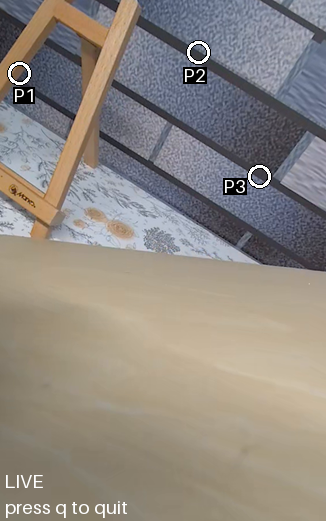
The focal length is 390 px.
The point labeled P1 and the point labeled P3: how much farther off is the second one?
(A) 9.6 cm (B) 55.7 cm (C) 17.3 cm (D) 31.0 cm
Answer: C
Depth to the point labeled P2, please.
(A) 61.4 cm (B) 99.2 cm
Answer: A
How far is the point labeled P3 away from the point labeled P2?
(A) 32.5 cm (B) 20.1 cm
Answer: B
